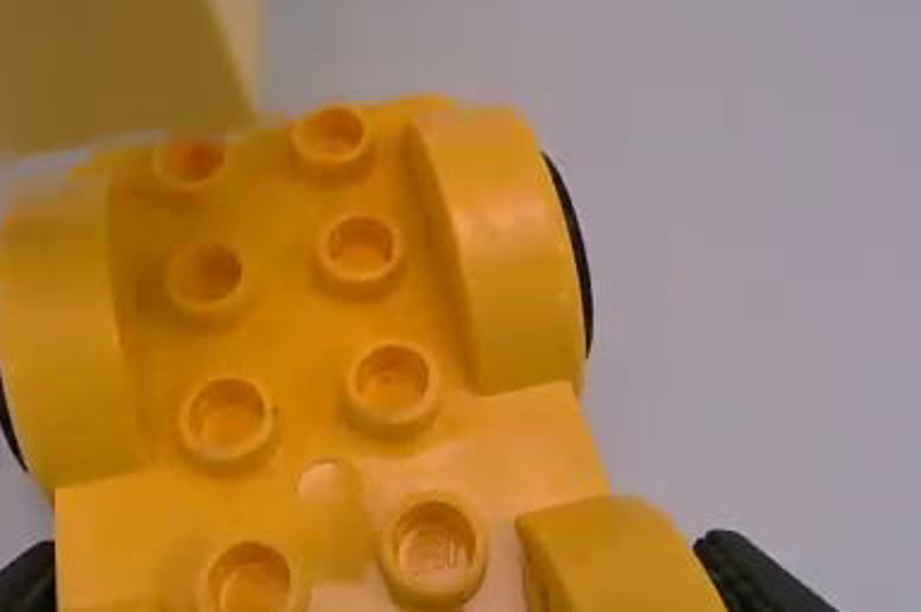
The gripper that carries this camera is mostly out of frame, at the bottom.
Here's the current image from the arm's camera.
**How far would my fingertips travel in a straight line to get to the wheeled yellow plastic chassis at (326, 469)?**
The fingertips are 1.8 cm from the wheeled yellow plastic chassis at (326, 469).

